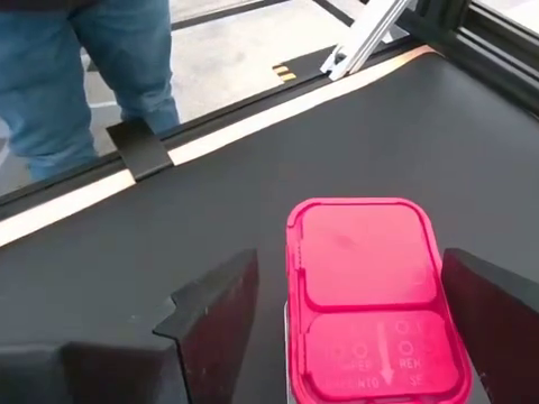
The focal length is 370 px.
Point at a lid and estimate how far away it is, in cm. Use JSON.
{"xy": [375, 348], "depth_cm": 9.2}
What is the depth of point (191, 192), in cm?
21.9
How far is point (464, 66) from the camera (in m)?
0.316
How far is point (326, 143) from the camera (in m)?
0.252
